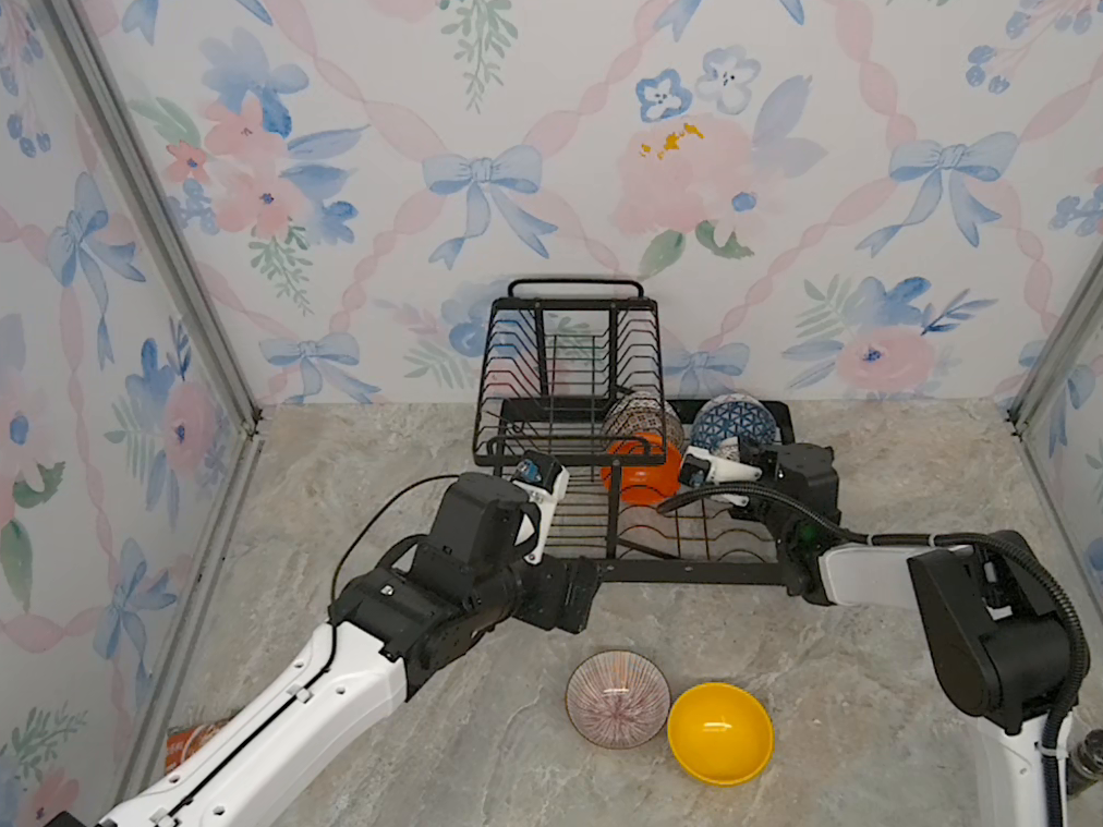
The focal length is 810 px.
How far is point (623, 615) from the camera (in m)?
1.012
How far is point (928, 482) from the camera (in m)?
1.156
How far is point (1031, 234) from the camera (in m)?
1.043
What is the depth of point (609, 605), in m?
1.022
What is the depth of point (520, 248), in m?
1.057
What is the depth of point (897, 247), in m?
1.057
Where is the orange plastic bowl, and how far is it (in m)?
(638, 447), 0.837 m
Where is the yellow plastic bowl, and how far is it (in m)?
(722, 732), 0.880 m
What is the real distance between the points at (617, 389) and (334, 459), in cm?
42.0
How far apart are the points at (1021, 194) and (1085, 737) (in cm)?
64.5
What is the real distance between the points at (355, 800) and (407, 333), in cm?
62.5
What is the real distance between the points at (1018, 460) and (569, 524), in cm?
65.8
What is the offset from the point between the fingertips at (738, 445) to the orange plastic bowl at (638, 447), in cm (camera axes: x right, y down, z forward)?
-14.4, 1.7, -22.3
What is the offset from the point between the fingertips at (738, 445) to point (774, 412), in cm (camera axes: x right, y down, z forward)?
5.9, -4.8, 5.3
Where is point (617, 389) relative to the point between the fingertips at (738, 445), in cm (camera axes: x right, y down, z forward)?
-15.5, -8.2, 7.2
